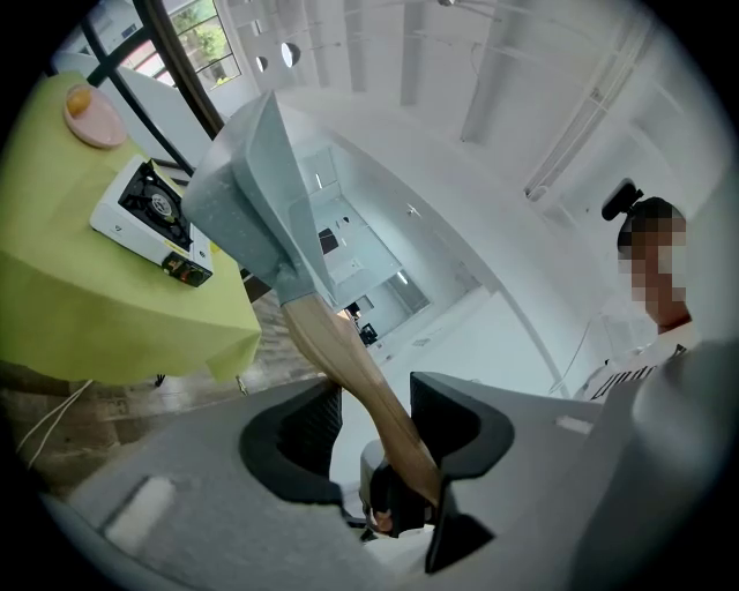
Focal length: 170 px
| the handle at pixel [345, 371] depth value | 78 millimetres |
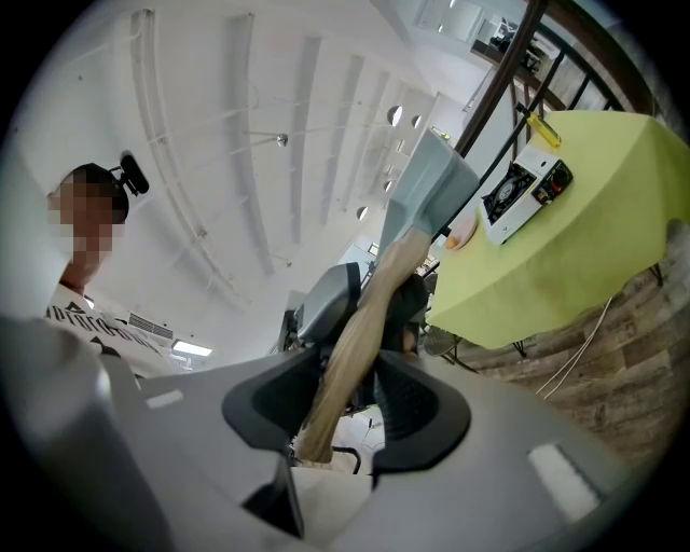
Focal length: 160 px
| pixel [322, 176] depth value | 4561 millimetres |
